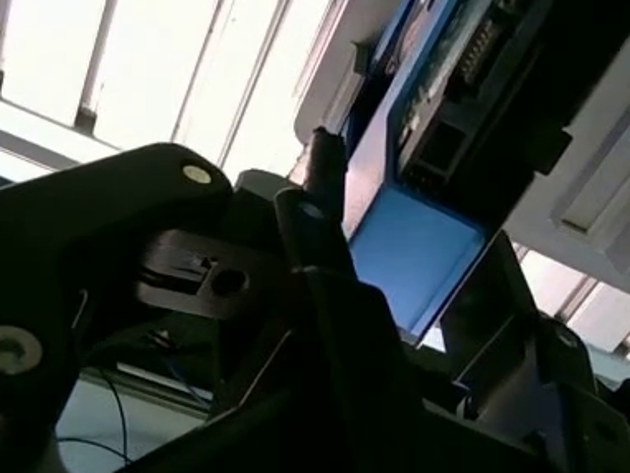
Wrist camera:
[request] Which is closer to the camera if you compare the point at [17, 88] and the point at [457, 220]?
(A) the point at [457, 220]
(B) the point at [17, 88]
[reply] A
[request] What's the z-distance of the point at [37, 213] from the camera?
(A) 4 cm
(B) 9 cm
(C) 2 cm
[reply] B
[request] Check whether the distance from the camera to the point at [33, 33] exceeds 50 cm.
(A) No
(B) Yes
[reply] A
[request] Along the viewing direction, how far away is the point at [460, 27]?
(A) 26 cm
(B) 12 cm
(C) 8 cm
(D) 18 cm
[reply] B
